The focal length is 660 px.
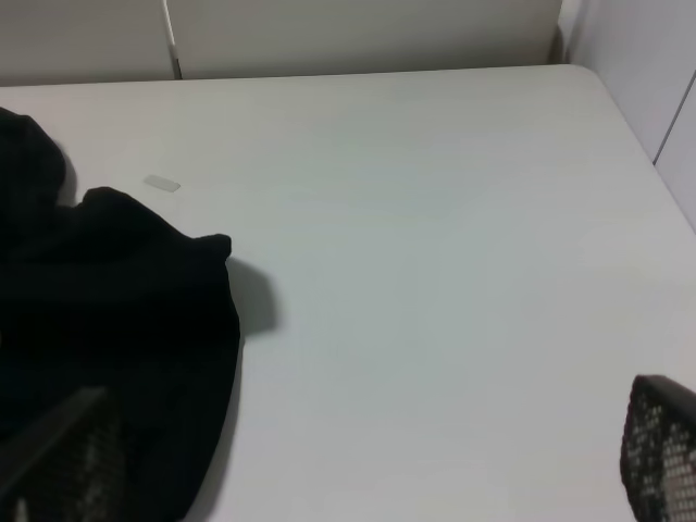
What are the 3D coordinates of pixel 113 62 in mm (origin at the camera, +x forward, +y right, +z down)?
(660, -233, -197)

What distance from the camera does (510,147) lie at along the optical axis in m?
0.598

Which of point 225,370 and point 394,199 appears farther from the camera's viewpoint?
point 394,199

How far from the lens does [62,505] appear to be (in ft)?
0.345

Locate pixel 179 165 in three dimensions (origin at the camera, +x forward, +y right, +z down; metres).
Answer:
(0.577, -0.148, -0.084)

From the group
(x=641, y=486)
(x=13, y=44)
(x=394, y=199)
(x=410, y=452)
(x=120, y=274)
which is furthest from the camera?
(x=13, y=44)

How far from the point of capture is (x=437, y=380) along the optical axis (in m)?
0.434

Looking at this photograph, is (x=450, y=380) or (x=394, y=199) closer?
(x=450, y=380)

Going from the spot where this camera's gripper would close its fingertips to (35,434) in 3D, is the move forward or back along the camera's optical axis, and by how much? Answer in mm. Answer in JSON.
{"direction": "back", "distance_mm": 21}

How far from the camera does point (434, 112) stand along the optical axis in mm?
632

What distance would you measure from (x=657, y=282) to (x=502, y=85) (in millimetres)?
267

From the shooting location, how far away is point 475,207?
54.5 cm

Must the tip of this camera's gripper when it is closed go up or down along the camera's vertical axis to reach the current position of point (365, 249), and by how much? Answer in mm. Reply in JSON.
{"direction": "up", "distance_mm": 40}

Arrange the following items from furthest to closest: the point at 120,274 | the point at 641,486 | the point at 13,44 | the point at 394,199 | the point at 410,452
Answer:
the point at 13,44, the point at 394,199, the point at 120,274, the point at 410,452, the point at 641,486

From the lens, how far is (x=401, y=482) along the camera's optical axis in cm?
38.8

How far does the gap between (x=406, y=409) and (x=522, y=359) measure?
0.089m

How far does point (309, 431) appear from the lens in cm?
41.0

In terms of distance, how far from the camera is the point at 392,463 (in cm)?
39.6

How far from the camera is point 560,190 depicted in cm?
55.9

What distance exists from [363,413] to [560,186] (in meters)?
0.274

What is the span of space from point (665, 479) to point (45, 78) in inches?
27.25

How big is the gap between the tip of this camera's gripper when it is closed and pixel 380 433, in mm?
299

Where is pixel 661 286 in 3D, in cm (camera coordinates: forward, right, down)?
(48.9, 22.8, 1.8)

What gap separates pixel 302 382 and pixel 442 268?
14.2 cm

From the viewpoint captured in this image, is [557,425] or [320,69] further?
[320,69]

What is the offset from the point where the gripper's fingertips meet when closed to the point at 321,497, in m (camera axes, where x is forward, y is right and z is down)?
(0.262, -0.019, 0.105)

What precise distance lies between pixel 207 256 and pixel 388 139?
8.99 inches
